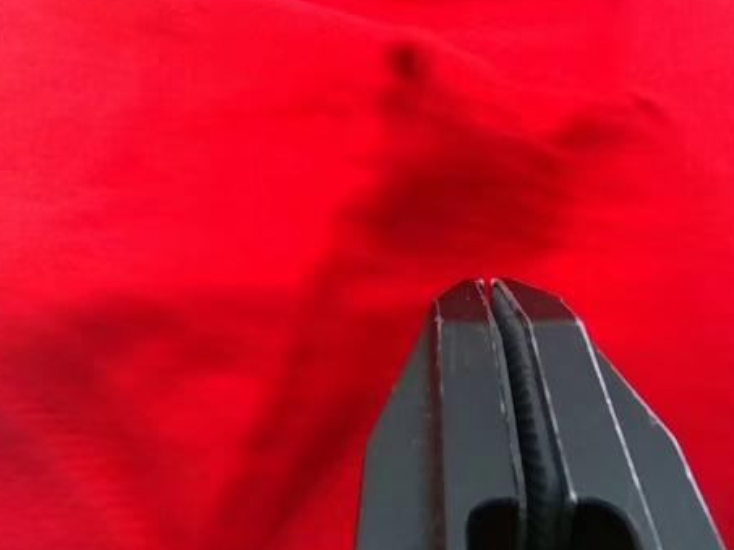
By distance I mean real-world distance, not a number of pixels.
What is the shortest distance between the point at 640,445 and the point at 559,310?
0.066ft

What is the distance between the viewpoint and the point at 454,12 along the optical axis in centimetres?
15.4

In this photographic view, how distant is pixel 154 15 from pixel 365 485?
14.5cm

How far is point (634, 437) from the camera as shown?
6.0 cm

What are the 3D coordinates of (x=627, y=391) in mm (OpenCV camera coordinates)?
(27, 12, 65)

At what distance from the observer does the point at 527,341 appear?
7.0 centimetres

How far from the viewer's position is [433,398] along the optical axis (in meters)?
0.07

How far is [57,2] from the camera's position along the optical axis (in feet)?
0.56

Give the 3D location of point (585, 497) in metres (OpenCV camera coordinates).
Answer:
(0.019, 0.019, 0.055)

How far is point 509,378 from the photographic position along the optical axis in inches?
2.70

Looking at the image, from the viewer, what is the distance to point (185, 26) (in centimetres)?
15.9

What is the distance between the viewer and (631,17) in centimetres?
14.4

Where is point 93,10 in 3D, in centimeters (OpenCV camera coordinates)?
(-7.1, -6.9, 16.8)

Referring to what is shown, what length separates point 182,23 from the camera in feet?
0.53
